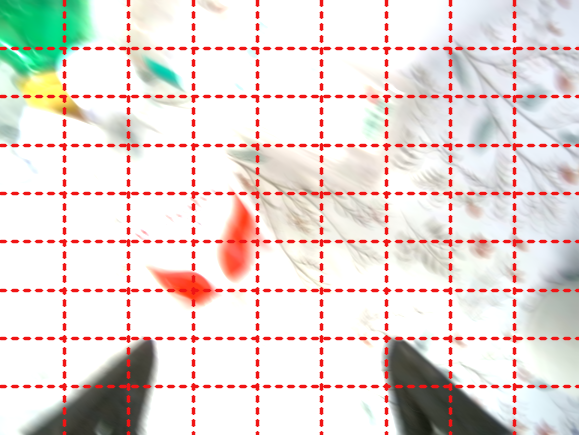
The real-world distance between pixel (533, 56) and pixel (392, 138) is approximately 20.3 cm.
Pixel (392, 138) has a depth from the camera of 11.8 cm.
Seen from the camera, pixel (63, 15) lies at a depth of 11.3 cm.
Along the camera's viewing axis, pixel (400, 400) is 8.8 cm out.
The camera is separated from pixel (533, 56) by 21.5 cm.
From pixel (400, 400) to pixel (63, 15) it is 21.9 cm.
